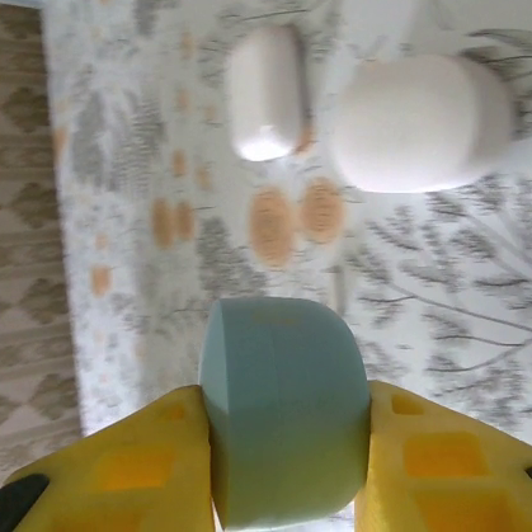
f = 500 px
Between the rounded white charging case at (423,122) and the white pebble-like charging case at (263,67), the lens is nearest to the rounded white charging case.
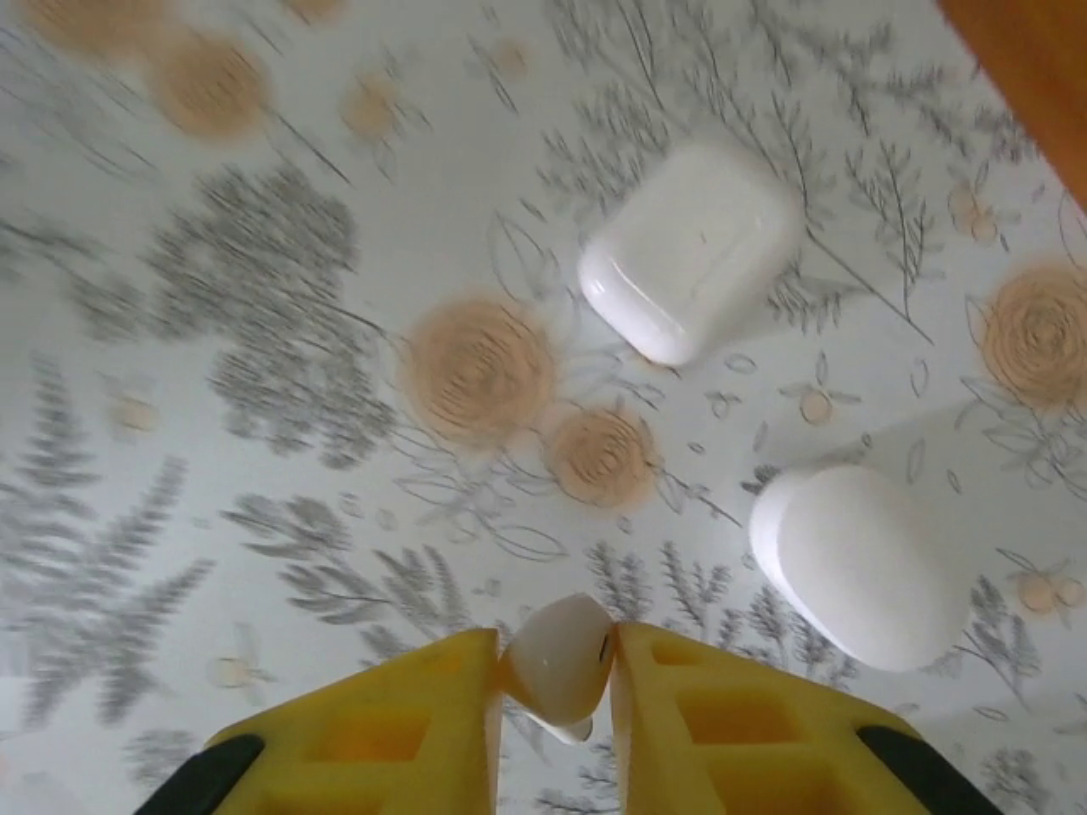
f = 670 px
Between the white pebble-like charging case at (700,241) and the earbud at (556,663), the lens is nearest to the earbud.
